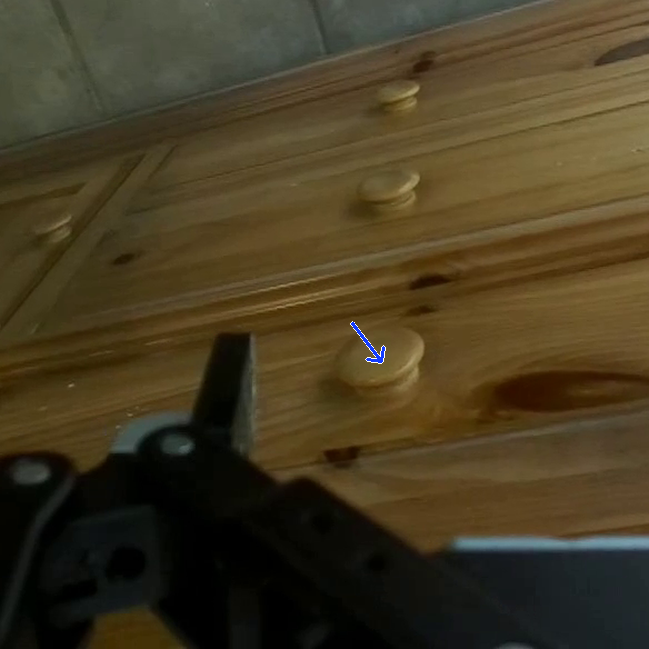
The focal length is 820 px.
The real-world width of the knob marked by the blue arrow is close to 4.4 centimeters.
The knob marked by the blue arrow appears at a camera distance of 38.9 centimeters.
